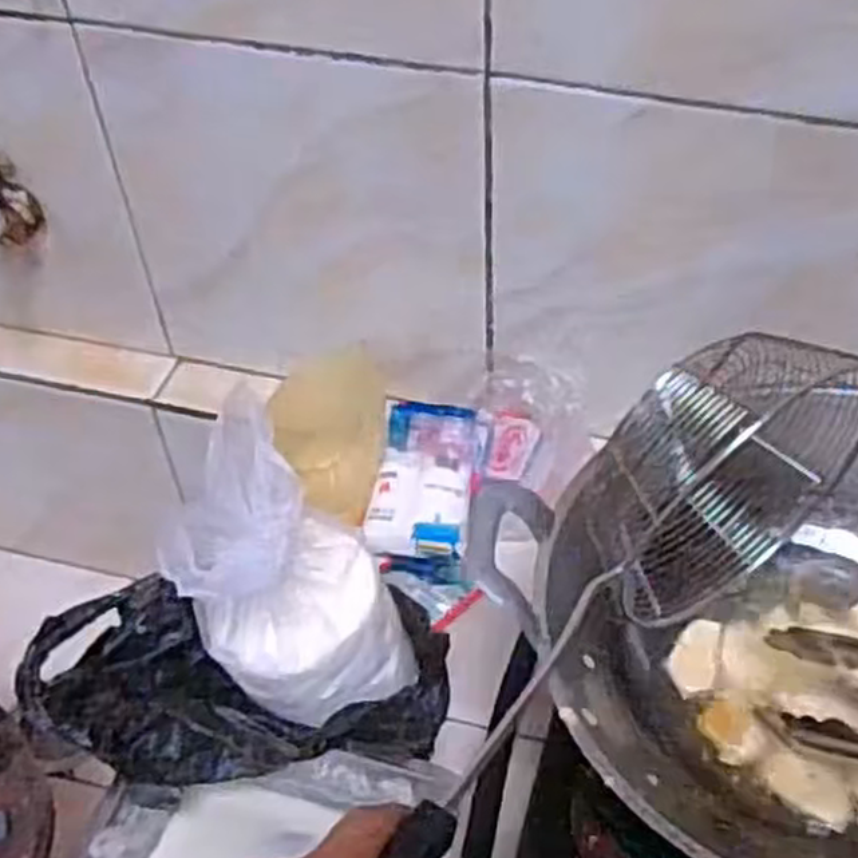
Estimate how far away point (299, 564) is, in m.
0.55
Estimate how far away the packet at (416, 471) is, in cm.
81.0
